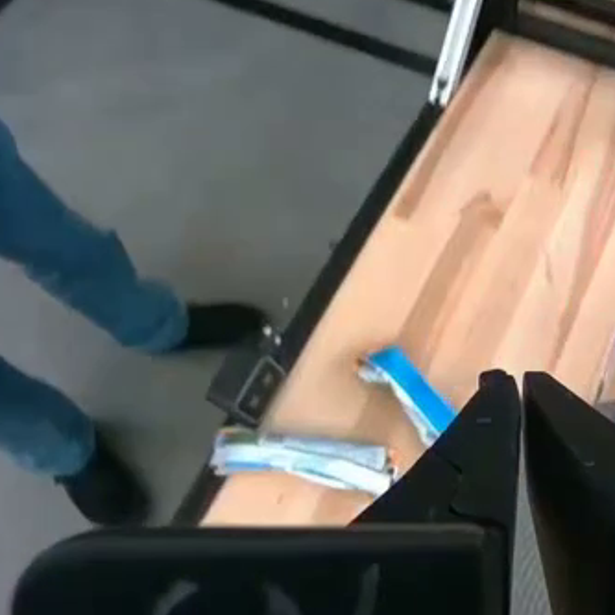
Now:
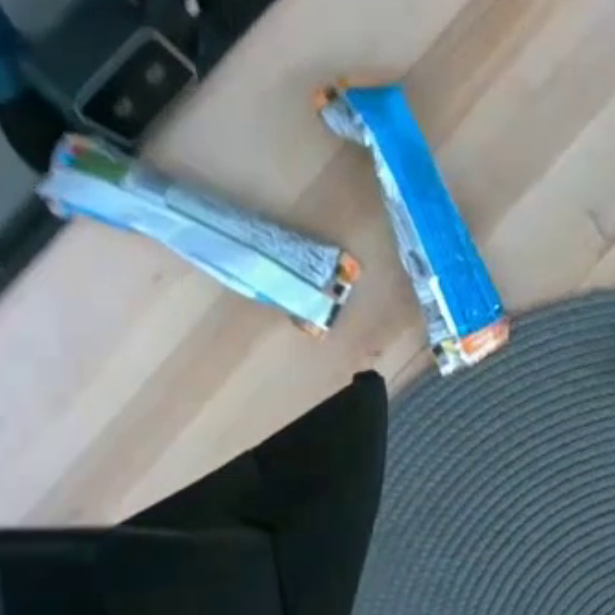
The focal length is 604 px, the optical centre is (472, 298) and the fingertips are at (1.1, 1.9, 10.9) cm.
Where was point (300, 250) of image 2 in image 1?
[363, 452]
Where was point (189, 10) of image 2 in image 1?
[276, 342]
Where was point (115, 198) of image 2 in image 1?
[255, 452]
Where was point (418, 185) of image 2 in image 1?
[421, 395]
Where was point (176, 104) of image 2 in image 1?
[276, 393]
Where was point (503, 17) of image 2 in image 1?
[445, 284]
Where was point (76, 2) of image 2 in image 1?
[229, 354]
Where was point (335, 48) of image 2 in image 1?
[354, 338]
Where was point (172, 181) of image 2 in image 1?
[284, 435]
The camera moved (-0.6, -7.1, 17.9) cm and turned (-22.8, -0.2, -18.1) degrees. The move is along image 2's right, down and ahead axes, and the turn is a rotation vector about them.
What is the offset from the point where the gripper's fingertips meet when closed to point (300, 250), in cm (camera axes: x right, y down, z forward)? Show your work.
In image 1: (363, 452)
Lens distortion: small
Without the rotation = (363, 452) rotated by (22.8, 0.2, 18.1) degrees = (362, 171)
Parallax in y = 171 - 250 = -79 px
Pixels from centre = 171 - 298 = -127 px
Depth = (focal length * move down - pixels from centre * move ahead) / parallax = (604 * (-7.1) - (-127) * 17.9) / (-79) = (-4288.4 - (-2273.3)) / (-79) = -2015.1 / (-79) = 25.5 cm
Right of the camera = (x - centre x) * depth / focal length = (300 - 472) * 25.5 / 604 = -7.3 cm
Down from the camera = (y - centre y) * depth / focal length = (250 - 298) * 25.5 / 604 = -2.0 cm
From the fingertips = (right, down, depth) - fingertips = (-7.3, -2.0, 25.5) - (1.1, 1.9, 10.9) = (-8.4, -3.9, 14.6) cm
Is that point where the fingertips would close? no
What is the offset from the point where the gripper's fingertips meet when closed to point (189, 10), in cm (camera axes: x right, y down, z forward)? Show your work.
In image 1: (276, 342)
Lens distortion: small
Without the rotation = (276, 342) rotated by (22.8, 0.2, 18.1) degrees = (300, 29)
Parallax in x = 300 - 189 = 111 px
Pixels from centre = 300 - 472 = -172 px
Depth = (focal length * move right - pixels from centre * move ahead) / parallax = (604 * (-0.6) - (-172) * 17.9) / 111 = (-362.4 - (-3078.8)) / 111 = 2716.4 / 111 = 24.5 cm
Right of the camera ≈ -11.6 cm
Down from the camera ≈ -11.8 cm
From the fingertips = (right, down, depth) - fingertips = (-11.6, -11.8, 24.5) - (1.1, 1.9, 10.9) = (-12.7, -13.7, 13.6) cm
Is that point where the fingertips would close? no
